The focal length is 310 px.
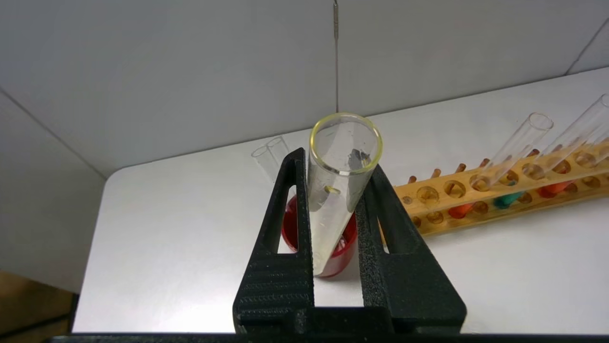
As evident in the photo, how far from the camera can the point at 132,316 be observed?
379 millimetres

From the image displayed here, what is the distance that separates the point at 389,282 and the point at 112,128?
1.607 feet

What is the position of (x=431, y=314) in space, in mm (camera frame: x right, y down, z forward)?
(28, 31, 65)

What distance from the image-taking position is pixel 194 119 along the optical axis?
1.510 feet

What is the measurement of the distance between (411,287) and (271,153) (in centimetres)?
42.8

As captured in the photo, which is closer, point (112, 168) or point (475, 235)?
point (475, 235)

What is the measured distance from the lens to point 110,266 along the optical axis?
421mm

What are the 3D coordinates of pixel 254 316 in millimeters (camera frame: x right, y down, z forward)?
(-11, 33, 68)

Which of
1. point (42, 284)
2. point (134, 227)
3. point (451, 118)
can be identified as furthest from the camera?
point (42, 284)

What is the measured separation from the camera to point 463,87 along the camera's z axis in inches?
19.74

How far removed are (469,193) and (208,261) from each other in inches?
12.92

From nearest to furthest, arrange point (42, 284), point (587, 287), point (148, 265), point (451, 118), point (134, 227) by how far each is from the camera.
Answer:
point (587, 287)
point (148, 265)
point (134, 227)
point (451, 118)
point (42, 284)

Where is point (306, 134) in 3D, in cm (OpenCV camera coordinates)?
(0.9, -5.8, 51.1)

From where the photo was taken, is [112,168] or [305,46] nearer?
[305,46]

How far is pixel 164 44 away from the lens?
360 millimetres

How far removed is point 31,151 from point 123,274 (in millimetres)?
242

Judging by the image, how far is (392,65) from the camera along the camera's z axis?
43.8cm

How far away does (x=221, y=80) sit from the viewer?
41.3 cm

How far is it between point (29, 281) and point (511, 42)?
180.5 cm

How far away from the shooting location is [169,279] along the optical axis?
40.1 cm

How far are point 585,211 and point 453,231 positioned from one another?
0.170 meters

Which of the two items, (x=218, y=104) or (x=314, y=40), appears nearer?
(x=314, y=40)

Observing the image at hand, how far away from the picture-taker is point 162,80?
0.398 meters
